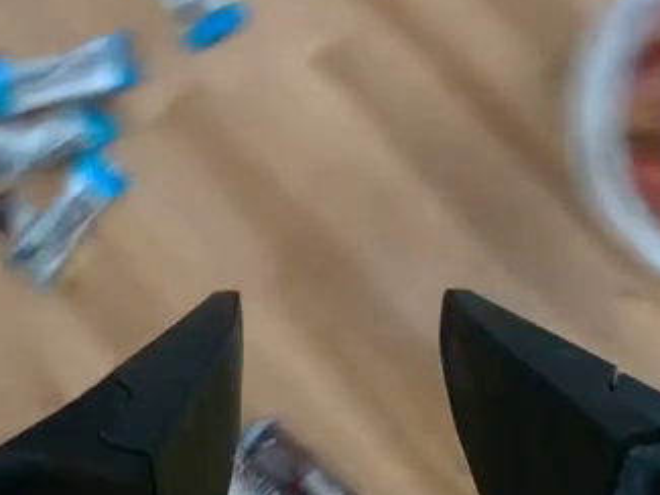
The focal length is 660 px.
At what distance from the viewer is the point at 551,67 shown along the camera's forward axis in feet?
1.141

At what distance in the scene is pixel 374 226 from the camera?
37.8 cm

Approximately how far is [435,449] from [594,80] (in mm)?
235

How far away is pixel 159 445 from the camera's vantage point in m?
0.061

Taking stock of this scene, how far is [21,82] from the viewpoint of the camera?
376 mm

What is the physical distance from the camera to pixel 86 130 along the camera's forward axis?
37.4 centimetres

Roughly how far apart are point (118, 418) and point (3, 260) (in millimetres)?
402

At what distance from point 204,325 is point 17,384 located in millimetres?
401

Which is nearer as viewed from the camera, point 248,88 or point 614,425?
point 614,425

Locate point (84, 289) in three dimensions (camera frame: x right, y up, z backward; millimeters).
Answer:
(-156, -26, -412)

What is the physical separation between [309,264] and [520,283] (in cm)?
11.8

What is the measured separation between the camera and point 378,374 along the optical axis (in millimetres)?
395

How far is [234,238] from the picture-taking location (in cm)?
39.1

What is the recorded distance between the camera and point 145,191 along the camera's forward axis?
39.3 cm

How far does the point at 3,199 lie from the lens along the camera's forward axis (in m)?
0.399

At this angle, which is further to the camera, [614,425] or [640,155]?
[640,155]

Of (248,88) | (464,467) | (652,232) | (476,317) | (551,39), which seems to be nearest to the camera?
(476,317)

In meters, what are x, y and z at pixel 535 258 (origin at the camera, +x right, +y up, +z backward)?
(0.111, -0.006, -0.369)

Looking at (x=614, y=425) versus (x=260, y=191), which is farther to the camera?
(x=260, y=191)

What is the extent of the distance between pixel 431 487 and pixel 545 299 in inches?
5.20

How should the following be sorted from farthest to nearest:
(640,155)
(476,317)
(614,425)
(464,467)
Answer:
(464,467) > (640,155) > (476,317) > (614,425)

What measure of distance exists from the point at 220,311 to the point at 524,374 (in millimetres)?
43

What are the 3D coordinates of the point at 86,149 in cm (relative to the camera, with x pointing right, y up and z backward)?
(-14.6, 5.9, -38.4)
